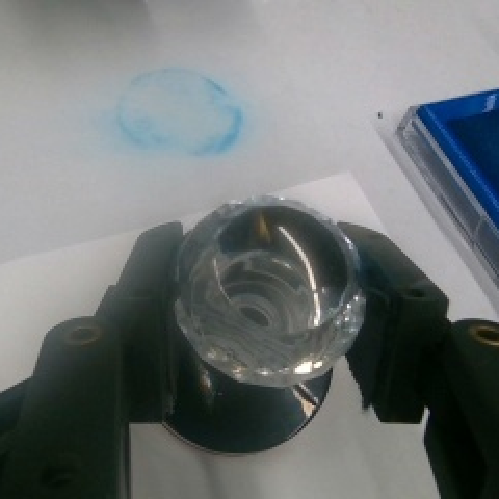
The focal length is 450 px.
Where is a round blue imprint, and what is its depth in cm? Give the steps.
Location: (181, 117)
Endpoints: (120, 103), (241, 119)
Apparent size = √((241 − 120)² + (119 − 103)²) = 122 px
Physical size ≈ 4.8 cm
Distance from the camera = focal length × physical size ÷ apparent size = 450 × 4.8 ÷ 122 = 17.7 cm
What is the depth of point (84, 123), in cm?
16.9
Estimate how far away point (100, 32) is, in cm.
19.2
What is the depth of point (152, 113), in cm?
17.5
